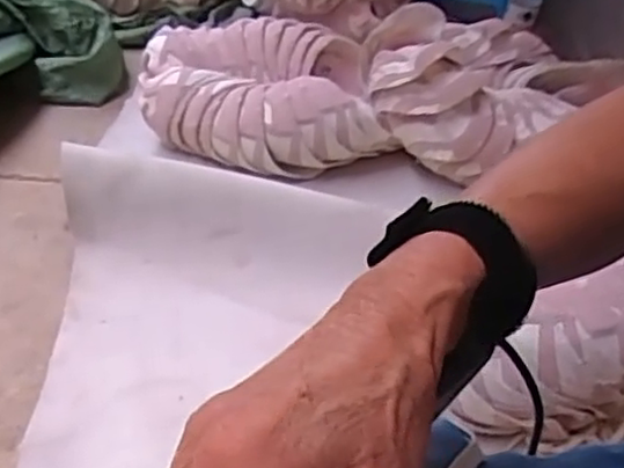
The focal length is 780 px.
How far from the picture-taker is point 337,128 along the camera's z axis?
48.60 inches

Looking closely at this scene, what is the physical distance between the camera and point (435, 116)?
4.017ft

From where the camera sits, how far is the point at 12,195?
47.33 inches

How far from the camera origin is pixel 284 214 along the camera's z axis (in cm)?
110.5

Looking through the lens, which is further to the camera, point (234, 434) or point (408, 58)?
point (408, 58)

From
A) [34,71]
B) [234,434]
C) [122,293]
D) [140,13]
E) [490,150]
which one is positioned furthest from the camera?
[140,13]

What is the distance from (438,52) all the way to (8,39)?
75.6 cm

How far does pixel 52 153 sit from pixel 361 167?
0.509 meters

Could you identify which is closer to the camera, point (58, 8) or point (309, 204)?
point (309, 204)

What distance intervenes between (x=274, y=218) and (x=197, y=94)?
0.923ft

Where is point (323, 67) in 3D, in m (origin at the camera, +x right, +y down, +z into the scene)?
(0.020, -0.296, 1.403)

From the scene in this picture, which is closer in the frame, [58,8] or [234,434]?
[234,434]

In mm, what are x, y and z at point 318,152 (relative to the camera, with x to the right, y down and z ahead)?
(11, -130, 1253)

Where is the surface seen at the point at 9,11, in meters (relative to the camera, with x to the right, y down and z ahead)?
(-0.537, -0.396, 1.393)

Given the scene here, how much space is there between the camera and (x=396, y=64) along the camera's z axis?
1284 millimetres

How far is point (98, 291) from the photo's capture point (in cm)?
102.0

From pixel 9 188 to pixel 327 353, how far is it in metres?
1.080

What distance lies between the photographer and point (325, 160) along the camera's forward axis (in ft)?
4.153

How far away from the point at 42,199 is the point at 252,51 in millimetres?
447

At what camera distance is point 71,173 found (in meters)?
1.061

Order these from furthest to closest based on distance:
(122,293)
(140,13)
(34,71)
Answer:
(140,13) > (34,71) > (122,293)

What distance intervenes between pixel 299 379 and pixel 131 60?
148.7 cm

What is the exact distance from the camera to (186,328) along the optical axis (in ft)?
3.308
